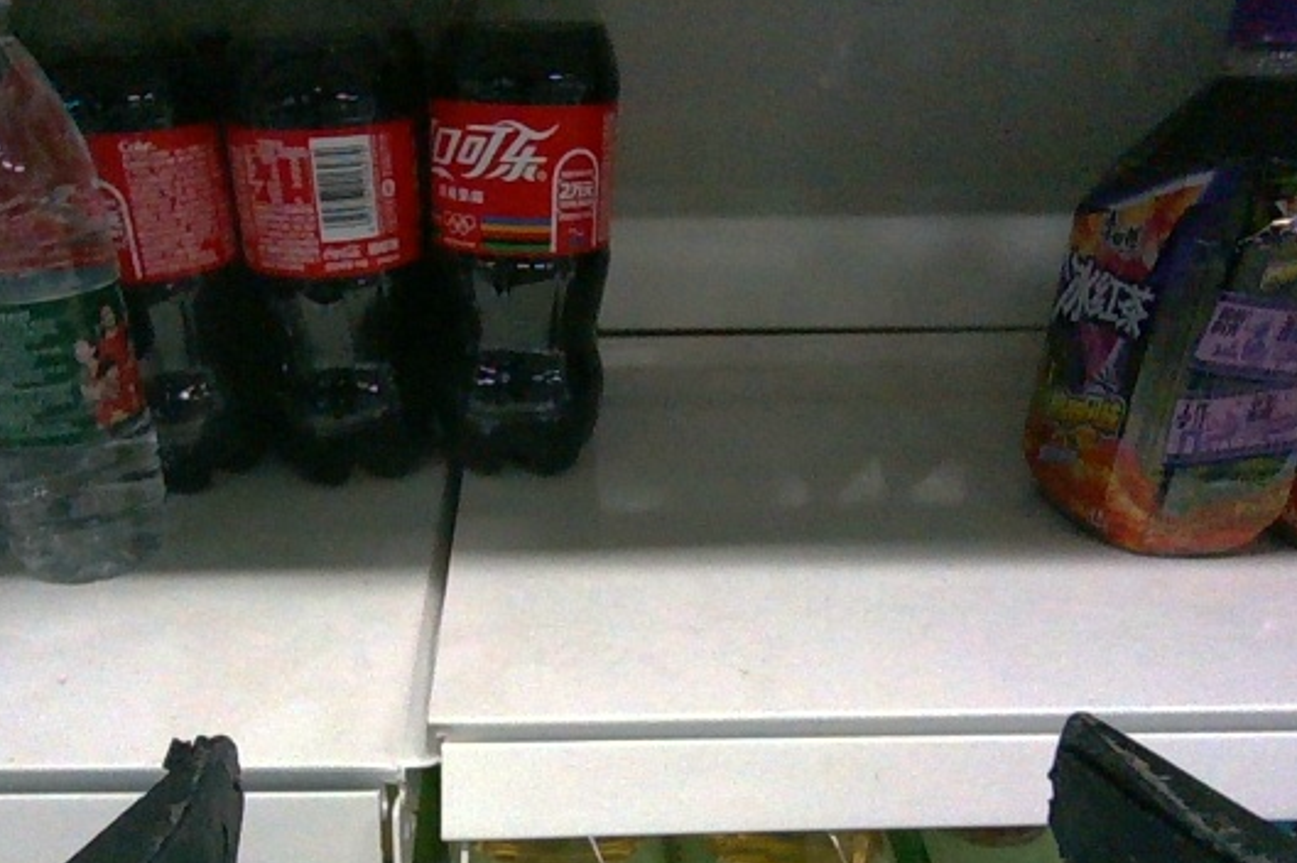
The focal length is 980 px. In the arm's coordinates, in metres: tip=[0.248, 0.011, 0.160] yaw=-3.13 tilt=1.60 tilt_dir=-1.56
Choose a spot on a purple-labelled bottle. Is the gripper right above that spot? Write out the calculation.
Purple-labelled bottle: at (1192, 324)
Where the gripper would land: below the picture
Offset right in the picture ≈ 0.218 m
Offset up in the picture ≈ 0.267 m
Picture right, in the arm's axes = (cos(yaw), sin(yaw)) = (cos(-3.13), sin(-3.13)) = (-1.000, -0.012)
Picture up, in the arm's axes = (-sin(yaw), cos(yaw)) = (0.012, -1.000)
Move = offset right · picture right + offset up · picture up = 0.218 · (-1.000, -0.012) + 0.267 · (0.012, -1.000) = (-0.215, -0.270) m
New position = tip + move = (0.248, 0.011) + (-0.215, -0.270) = (0.033, -0.259) m
Distance to move = √((-0.215)² + (-0.270)²) = 0.345 m
Lined up (within 0.02 m)? 0.345 ≥ 0.02, so no
